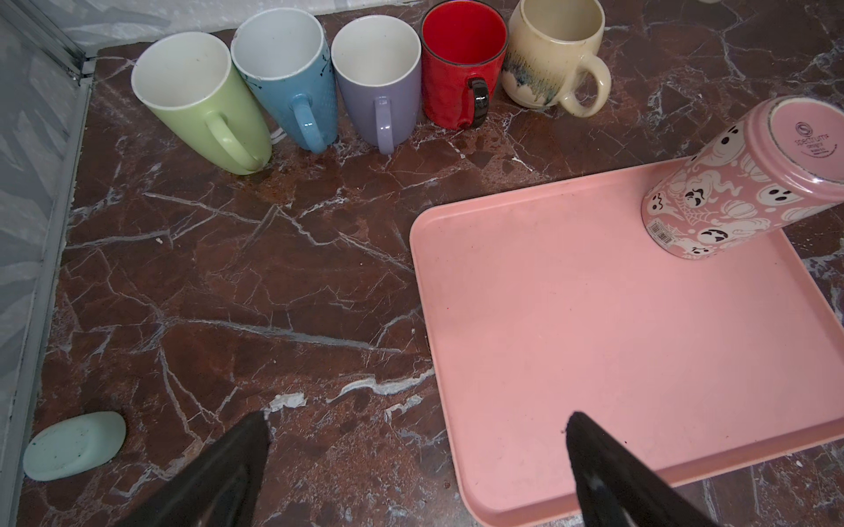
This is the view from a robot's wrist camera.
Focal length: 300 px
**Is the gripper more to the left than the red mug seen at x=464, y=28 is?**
yes

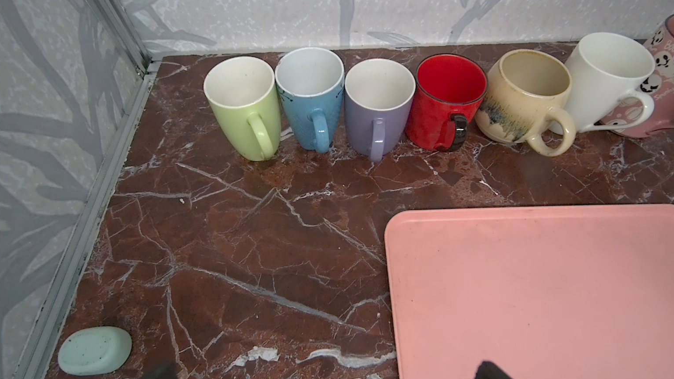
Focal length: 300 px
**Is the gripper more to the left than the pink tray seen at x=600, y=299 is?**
yes

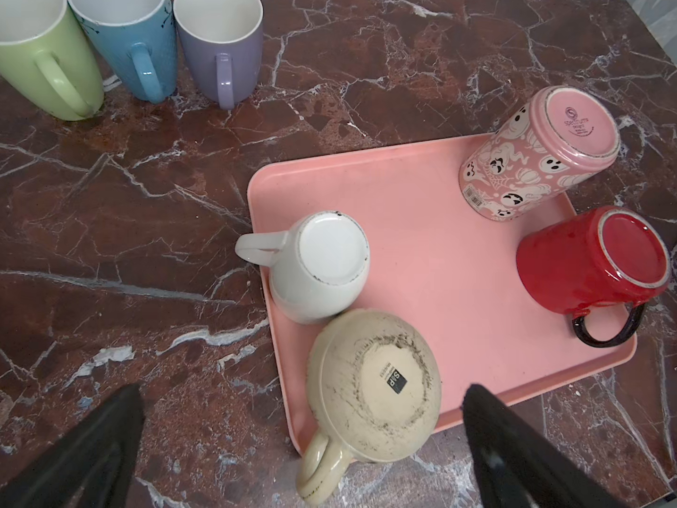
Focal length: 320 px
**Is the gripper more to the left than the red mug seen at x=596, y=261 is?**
yes

